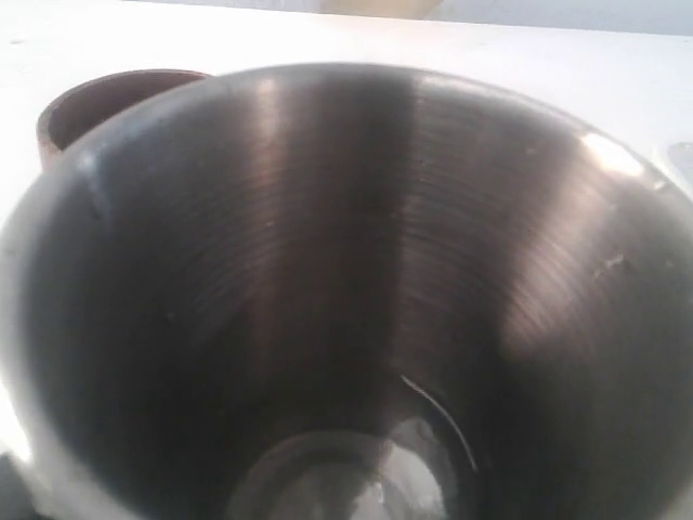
Q1. Which one is farther, camera-wise: the spot at pixel (650, 113) or the spot at pixel (528, 28)?
A1. spot at pixel (528, 28)

Q2. How far do you reckon the spot at pixel (628, 59) is from the spot at pixel (650, 113), in inches? Digits only.
A2. 4.3

Q3. Distance of the spot at pixel (652, 93) relative to the spot at pixel (323, 57), in inches? Digits only.
A3. 10.0

